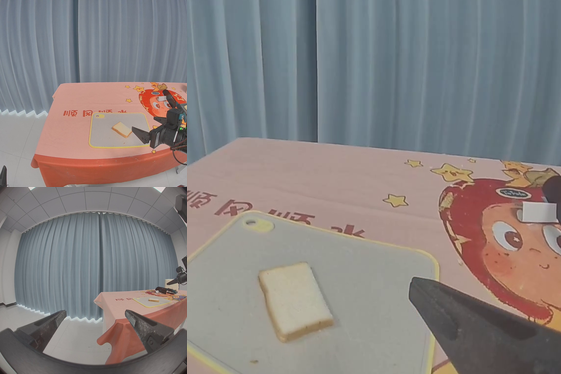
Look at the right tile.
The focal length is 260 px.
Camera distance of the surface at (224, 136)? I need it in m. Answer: 1.213
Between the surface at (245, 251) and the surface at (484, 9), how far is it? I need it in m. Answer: 1.084
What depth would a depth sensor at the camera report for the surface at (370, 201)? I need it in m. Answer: 0.395
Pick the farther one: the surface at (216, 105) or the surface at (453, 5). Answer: surface at (216, 105)
